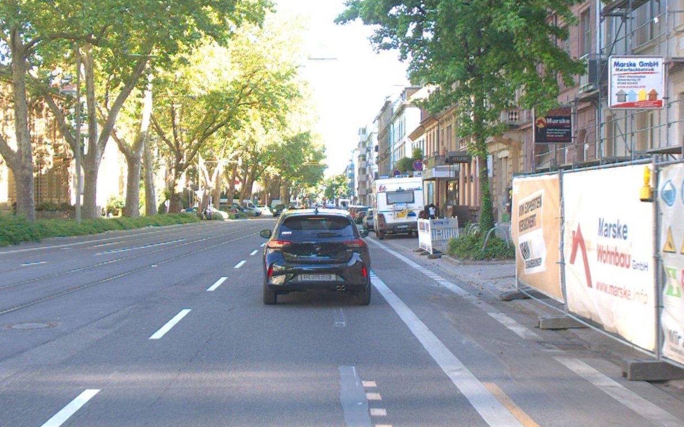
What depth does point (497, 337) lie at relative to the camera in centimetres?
1114

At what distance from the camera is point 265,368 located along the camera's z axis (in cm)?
879

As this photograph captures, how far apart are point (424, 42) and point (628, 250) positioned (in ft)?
59.0

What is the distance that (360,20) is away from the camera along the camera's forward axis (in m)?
25.6

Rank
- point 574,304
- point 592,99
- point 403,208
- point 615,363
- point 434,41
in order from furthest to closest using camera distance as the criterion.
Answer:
point 403,208
point 592,99
point 434,41
point 574,304
point 615,363

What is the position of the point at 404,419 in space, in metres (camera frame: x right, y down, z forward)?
(0.46, 1.44, 6.71)

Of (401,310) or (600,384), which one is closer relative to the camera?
(600,384)

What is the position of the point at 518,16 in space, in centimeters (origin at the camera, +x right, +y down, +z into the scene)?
(448, -478, 2319)

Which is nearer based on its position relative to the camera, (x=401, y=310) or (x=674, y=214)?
(x=674, y=214)

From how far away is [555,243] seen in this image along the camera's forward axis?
12.6 meters

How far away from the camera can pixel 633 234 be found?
9317 mm

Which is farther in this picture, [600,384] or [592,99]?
[592,99]

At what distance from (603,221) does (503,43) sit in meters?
16.1

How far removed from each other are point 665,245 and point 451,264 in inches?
638

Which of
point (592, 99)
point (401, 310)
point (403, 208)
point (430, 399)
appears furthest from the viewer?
point (403, 208)

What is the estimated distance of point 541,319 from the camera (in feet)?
40.1

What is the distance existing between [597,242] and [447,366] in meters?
2.75

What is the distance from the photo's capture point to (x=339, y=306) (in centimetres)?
1418

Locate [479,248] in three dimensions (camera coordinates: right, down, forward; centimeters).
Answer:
(376, 91, 2502)

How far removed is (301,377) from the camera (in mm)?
8307

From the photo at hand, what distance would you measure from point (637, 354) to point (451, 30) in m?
14.8

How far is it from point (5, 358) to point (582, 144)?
2601cm

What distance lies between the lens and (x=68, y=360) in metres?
9.12
